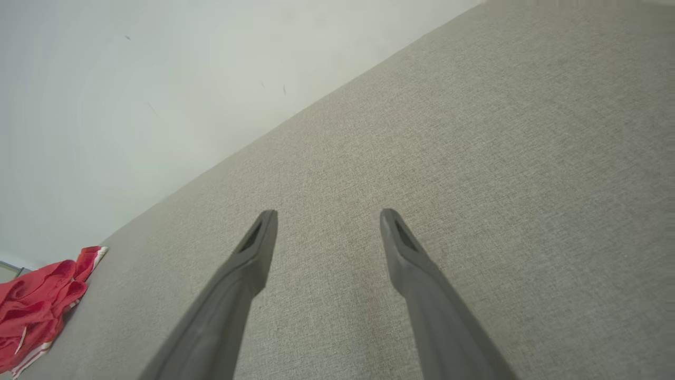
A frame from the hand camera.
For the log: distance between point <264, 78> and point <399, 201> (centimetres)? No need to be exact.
45 centimetres
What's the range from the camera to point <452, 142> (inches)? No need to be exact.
8 inches
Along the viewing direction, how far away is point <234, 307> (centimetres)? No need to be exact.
7 centimetres
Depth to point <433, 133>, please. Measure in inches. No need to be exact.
9 inches
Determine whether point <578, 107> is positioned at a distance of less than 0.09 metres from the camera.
no
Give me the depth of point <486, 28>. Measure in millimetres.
308 millimetres
